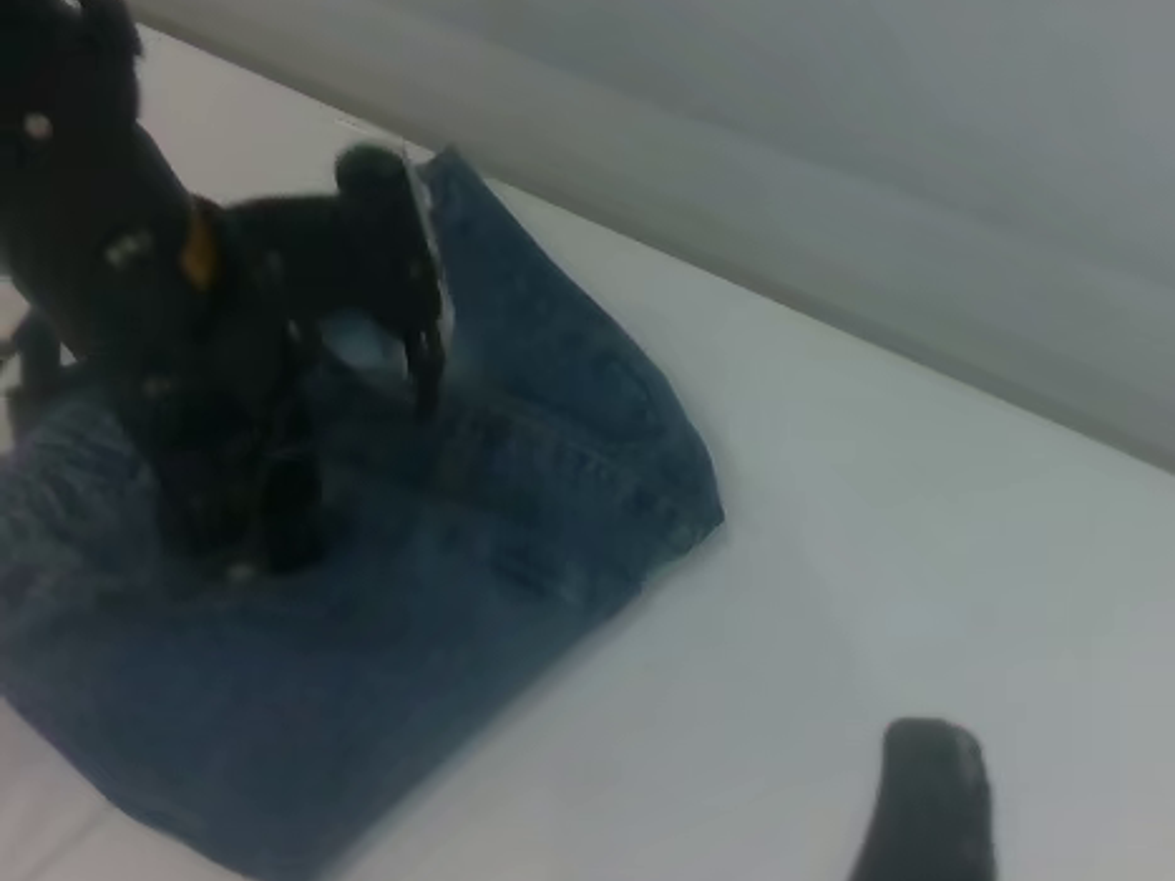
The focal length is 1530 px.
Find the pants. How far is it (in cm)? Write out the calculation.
Pixel: (378, 653)
Opposite edges: (59, 750), (580, 291)
Span in the image = √((580 − 59)² + (750 − 291)²) = 694 px
Actual span ≈ 29.6 cm
Distance = focal length × actual span / span in the image = 1530 × 29.6 / 694 = 65.3 cm
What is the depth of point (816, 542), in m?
0.686
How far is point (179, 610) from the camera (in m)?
0.636
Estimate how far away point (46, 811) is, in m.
0.612
